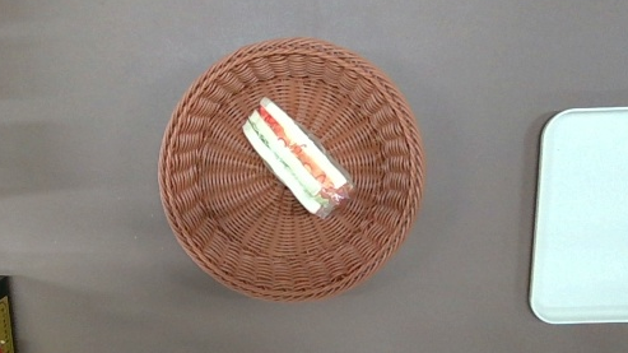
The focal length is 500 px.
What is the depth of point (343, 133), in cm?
57.5
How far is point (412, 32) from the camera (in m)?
0.565
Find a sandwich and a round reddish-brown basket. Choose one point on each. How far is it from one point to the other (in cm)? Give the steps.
Sandwich: at (297, 156), depth ≈ 50.0 cm
Round reddish-brown basket: at (214, 226), depth ≈ 60.1 cm
Difference across the image ≈ 11.9 cm
Depth difference = 60.1 - 50.0 = 10.1 cm
Total distance = sqrt(difference across the image^2 + depth difference^2) = sqrt(11.9^2 + 10.1^2) = 15.6 cm
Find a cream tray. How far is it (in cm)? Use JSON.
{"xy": [600, 213], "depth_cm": 59.3}
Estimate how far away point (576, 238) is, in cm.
60.0
